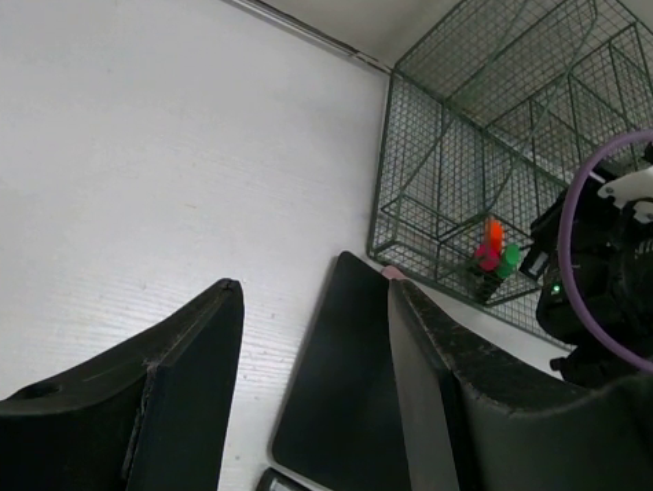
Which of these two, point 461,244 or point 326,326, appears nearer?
point 326,326

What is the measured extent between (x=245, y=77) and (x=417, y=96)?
0.266 m

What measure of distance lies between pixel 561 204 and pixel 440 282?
0.183 meters

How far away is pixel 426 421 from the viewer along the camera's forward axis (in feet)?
0.292

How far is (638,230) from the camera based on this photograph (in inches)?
16.29

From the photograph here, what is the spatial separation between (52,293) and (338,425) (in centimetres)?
25.6

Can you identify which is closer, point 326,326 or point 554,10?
point 326,326

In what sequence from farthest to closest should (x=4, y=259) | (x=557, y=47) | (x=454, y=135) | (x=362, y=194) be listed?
(x=454, y=135)
(x=557, y=47)
(x=362, y=194)
(x=4, y=259)

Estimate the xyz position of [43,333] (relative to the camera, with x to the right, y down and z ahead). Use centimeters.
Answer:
(-20.0, 6.2, 38.2)

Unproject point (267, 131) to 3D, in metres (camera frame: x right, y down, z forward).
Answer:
(-0.063, -0.121, 0.570)

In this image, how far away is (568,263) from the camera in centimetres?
39.4

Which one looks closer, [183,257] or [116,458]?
[116,458]

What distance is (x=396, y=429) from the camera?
0.507m

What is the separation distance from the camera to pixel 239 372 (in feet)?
1.477

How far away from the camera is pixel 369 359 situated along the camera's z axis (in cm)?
52.0

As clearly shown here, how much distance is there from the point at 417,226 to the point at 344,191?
0.330 feet

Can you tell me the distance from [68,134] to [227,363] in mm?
392

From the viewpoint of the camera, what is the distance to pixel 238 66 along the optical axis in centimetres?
58.4

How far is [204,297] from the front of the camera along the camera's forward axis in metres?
0.128

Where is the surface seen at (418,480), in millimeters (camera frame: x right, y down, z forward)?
(17, 43, 99)

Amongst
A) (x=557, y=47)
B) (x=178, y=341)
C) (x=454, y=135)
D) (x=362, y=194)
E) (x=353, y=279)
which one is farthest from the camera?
(x=454, y=135)

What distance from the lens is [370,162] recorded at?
639mm

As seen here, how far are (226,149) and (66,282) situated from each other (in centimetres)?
20.1
